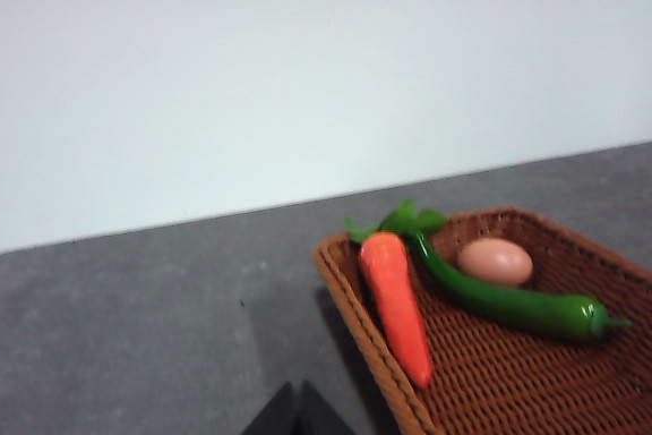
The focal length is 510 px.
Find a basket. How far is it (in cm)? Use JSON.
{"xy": [530, 427], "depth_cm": 29.8}
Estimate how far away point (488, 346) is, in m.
0.37
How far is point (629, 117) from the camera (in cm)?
81.0
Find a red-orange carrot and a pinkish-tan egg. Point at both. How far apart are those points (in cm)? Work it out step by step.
Red-orange carrot: pixel (384, 259), depth: about 39.6 cm
Pinkish-tan egg: pixel (497, 261), depth: about 41.4 cm
Offset across the image: about 9.4 cm
Depth offset = 41.4 - 39.6 = 1.8 cm
Straight-line distance = sqrt(offset across the image^2 + depth offset^2) = sqrt(9.4^2 + 1.8^2) = 9.6 cm
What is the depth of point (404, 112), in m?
0.74
